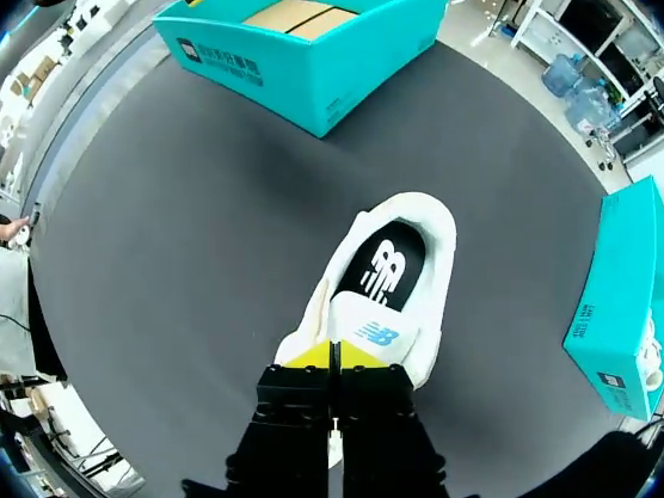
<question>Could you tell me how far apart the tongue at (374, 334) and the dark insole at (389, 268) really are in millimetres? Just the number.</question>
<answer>79</answer>
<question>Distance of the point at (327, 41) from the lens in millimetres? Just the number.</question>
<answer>147</answer>
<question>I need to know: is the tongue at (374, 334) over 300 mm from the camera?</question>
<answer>No.</answer>
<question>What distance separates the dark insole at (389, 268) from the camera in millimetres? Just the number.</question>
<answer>211</answer>
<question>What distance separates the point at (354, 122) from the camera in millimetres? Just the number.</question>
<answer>281</answer>
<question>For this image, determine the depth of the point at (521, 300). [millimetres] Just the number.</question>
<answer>237</answer>
